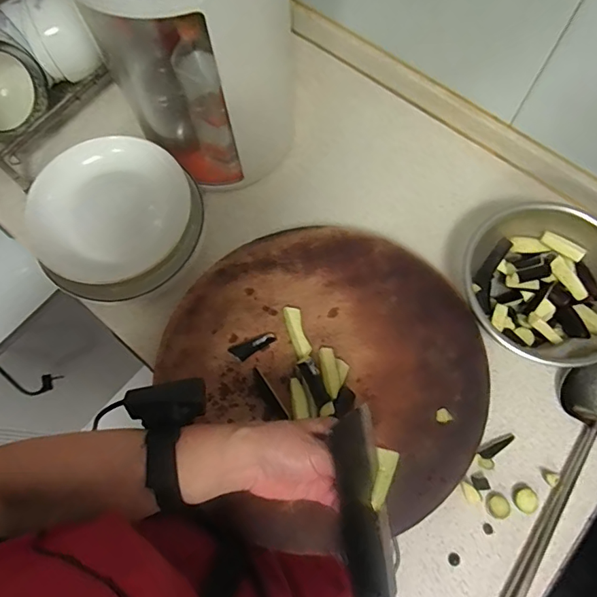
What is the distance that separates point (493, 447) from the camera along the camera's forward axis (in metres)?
0.567

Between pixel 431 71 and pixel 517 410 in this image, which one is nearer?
pixel 517 410

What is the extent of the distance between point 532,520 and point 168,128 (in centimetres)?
65.1

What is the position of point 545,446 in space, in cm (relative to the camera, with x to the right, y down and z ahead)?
(29.9, 17.9, 56.6)

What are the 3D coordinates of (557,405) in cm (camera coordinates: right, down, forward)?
(32.1, 13.3, 58.1)

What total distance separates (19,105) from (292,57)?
1.305 feet

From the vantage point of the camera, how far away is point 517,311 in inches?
23.91

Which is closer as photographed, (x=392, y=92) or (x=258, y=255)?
(x=258, y=255)

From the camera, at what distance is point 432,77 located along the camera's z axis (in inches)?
26.85

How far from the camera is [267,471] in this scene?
0.400 meters

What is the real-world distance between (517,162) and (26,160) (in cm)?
70.3

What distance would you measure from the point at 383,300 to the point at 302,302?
0.102 m

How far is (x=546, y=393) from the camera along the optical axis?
1.919 feet

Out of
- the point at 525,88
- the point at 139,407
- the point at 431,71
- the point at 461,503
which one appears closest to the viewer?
the point at 139,407

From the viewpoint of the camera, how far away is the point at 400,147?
0.697 m

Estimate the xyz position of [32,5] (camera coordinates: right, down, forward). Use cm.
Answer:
(-32.8, -36.1, 57.6)

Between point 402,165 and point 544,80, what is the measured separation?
20.1 cm

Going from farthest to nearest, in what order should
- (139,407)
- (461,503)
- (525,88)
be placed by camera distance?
(525,88) > (461,503) > (139,407)

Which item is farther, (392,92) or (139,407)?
(392,92)

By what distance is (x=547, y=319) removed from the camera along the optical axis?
0.597 m

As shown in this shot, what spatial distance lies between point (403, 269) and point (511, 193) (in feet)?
0.683

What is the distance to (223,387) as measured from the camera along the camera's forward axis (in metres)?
0.562

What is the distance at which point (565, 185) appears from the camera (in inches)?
24.92
